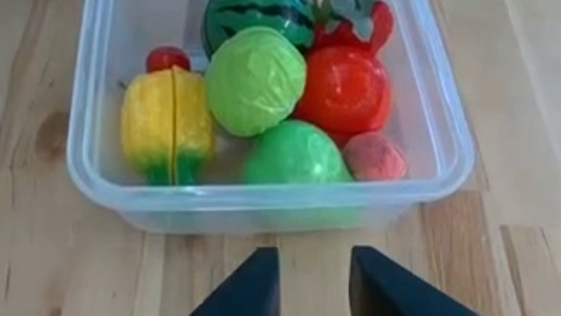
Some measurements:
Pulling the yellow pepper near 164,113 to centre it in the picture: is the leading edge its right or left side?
right
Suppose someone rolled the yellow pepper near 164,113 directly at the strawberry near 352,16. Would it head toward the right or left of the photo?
right
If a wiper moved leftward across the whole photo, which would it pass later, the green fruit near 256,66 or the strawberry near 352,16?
the green fruit
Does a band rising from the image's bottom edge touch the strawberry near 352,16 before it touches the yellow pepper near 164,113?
no
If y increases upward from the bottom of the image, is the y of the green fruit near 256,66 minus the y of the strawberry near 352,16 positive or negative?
negative
